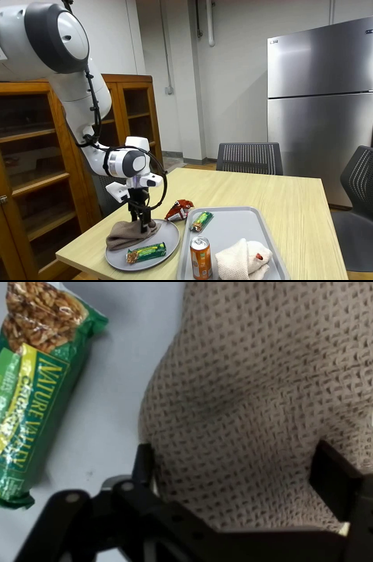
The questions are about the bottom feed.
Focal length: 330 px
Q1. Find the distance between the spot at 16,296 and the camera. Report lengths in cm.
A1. 16.7 cm

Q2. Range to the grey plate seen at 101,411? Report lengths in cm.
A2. 19.5 cm

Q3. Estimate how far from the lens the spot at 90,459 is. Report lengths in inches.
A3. 7.9 in

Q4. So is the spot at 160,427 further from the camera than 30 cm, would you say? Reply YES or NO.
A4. NO

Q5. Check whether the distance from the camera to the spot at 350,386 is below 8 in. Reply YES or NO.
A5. YES

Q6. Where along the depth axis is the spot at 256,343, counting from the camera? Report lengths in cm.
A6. 14.1 cm

